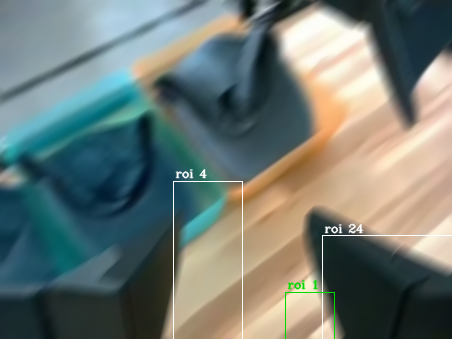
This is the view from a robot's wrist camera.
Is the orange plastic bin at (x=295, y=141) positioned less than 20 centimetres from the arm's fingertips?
nope

